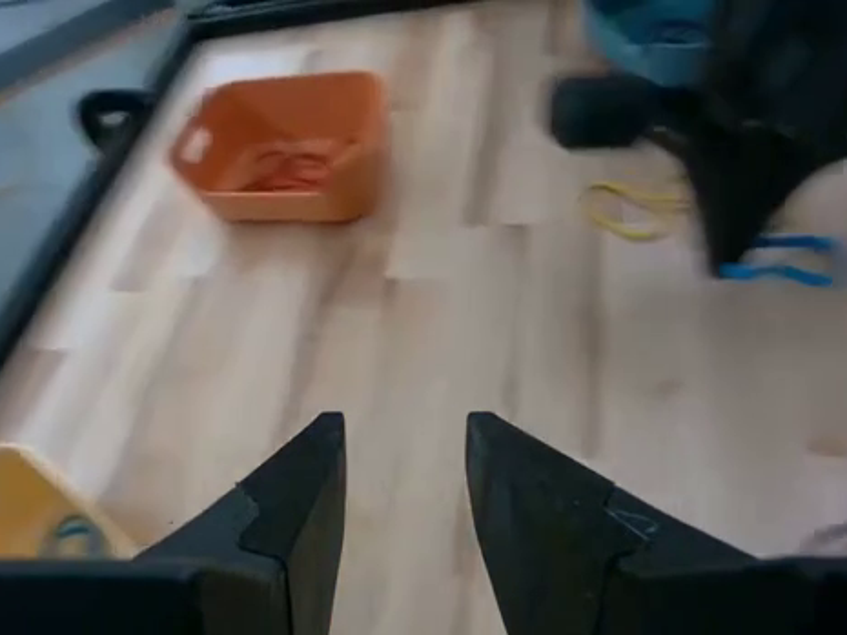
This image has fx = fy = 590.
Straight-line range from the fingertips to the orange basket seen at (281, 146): 42 centimeters.
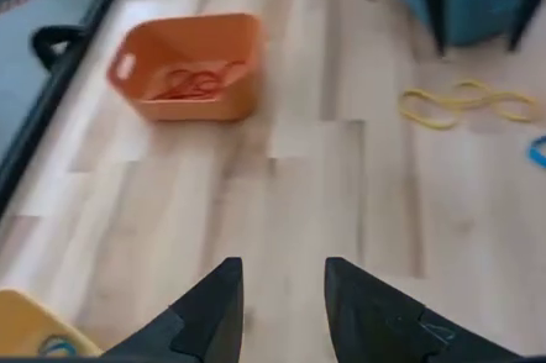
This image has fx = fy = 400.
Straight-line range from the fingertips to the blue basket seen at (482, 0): 37 centimeters.
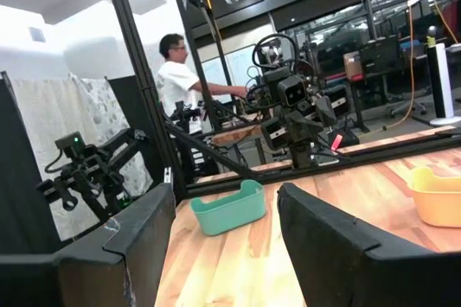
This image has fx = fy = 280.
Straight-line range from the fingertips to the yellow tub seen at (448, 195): 41 centimeters.
